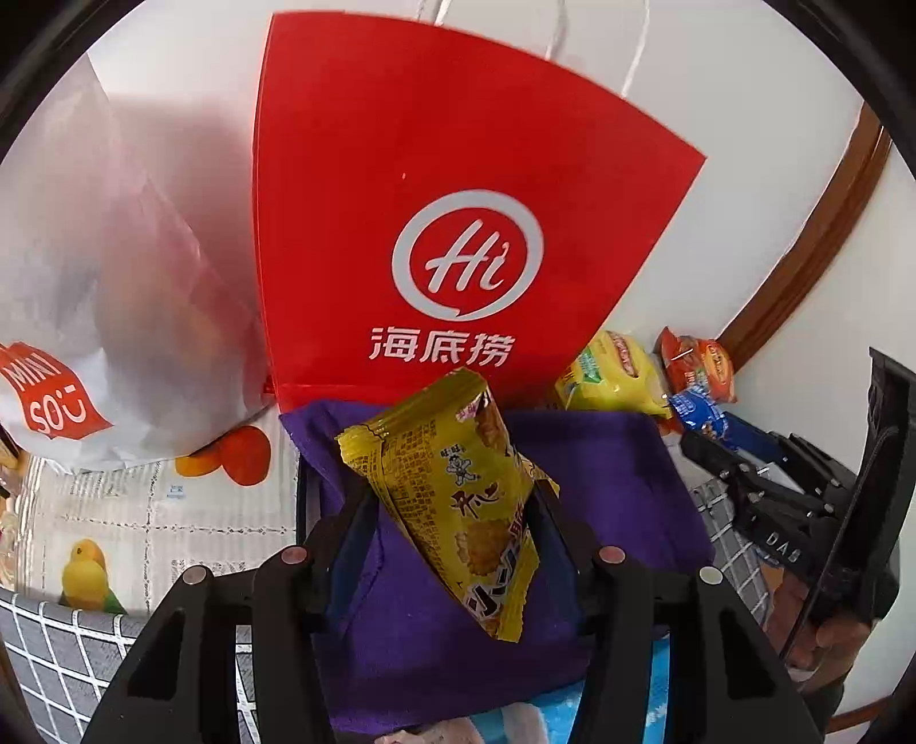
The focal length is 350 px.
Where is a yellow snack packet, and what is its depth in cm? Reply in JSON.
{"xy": [440, 460], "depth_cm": 9.6}
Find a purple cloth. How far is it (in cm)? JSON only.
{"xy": [408, 657], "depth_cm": 17.2}
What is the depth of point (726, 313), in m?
0.461
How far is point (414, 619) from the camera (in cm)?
19.2
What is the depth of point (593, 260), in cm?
18.9
